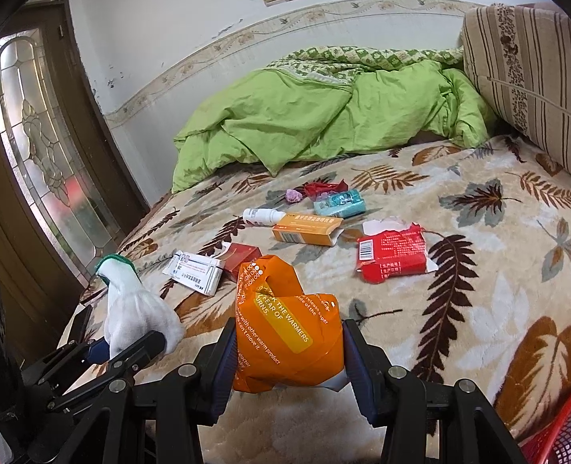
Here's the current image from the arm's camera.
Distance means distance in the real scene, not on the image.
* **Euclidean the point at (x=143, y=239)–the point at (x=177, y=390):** 67.7 centimetres.
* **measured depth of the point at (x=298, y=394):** 17.0 centimetres.
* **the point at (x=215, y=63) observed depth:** 85.8 centimetres.
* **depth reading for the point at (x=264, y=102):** 63.9 centimetres.
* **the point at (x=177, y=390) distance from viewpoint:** 6.1 centimetres.
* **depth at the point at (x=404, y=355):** 16.6 centimetres.
